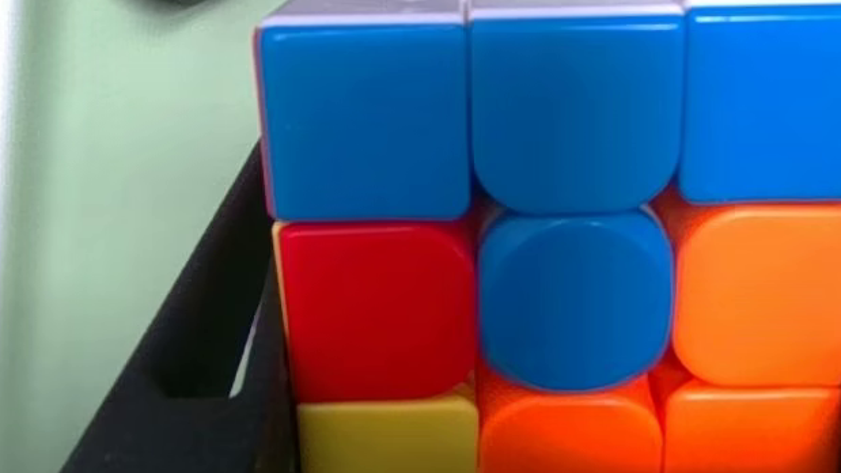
To pick up the cube seen at (572,248), how wide is it across?
[a] 1.9 cm [b] 0.9 cm
Answer:
[a] 1.9 cm
